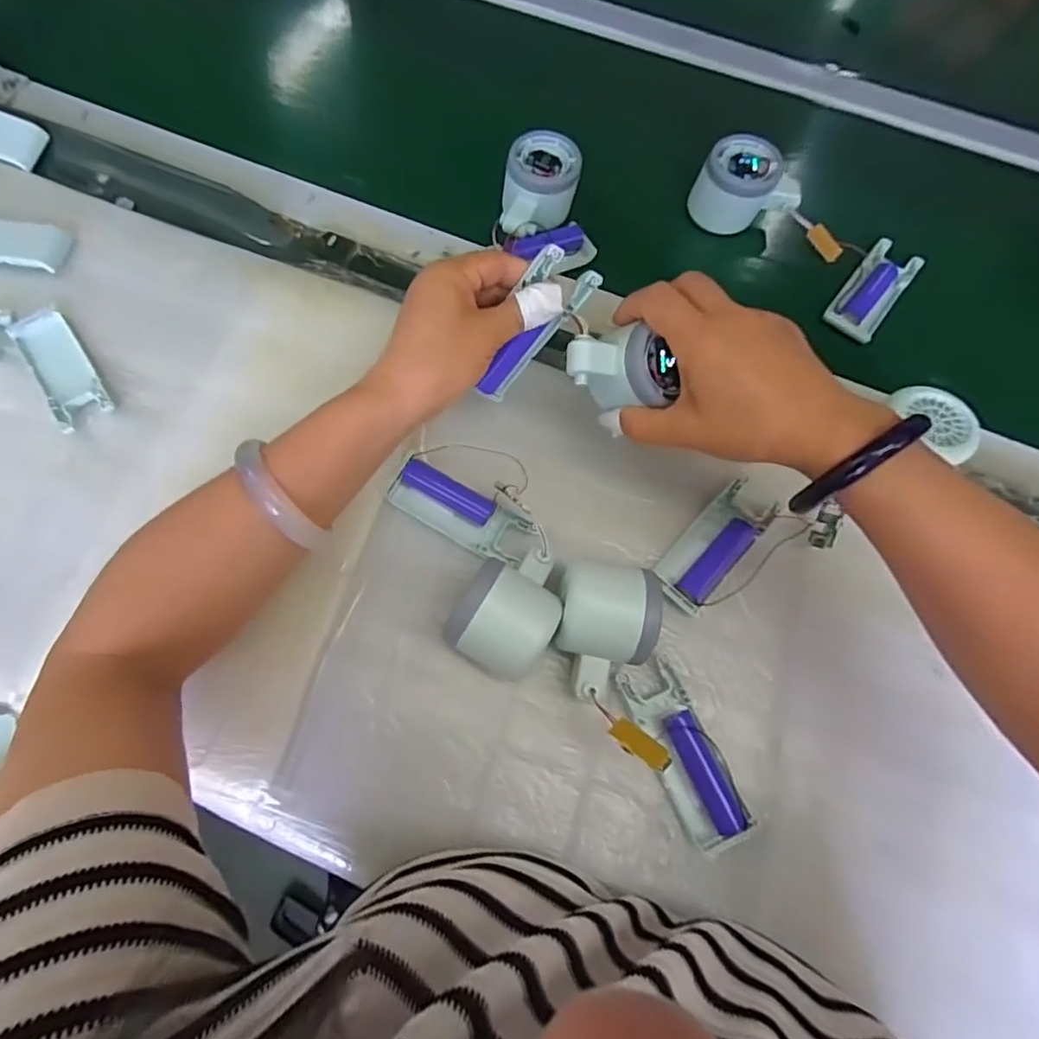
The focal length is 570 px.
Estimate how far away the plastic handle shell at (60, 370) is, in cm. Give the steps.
Edge pixels: (12, 323), (74, 430)
Physical size ≈ 9.0 cm
Apparent size = √((74 - 12)² + (430 - 323)²) = 124 px
Depth = focal length · physical size / apparent size = 570 · 9.0 / 124 = 41.4 cm
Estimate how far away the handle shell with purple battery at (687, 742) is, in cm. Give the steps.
Edge pixels: (639, 666), (726, 845)
Physical size ≈ 11.9 cm
Apparent size = √((726 - 639)² + (845 - 666)²) = 199 px
Depth = focal length · physical size / apparent size = 570 · 11.9 / 199 = 34.1 cm
